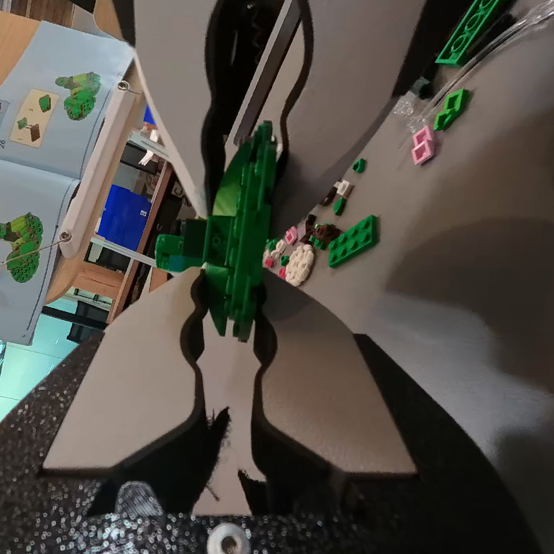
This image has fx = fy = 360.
I'm trying to tell which is farther from the camera, the grey table at (491, 333) or the point at (98, 376).
Answer:
The grey table at (491, 333) is further away.
distance from camera to the open instruction booklet at (20, 167)? (Unit: inches) Round it.
Answer:
The open instruction booklet at (20, 167) sits about 14 inches away.
How far do you reckon the grey table at (491, 333) is from the open instruction booklet at (20, 167)? (Unit: inches) Round it.
Answer:
17 inches
How far does the point at (27, 67) lie from the point of view of this shot? (Unit: inches) Round it.
Answer:
15 inches, roughly.
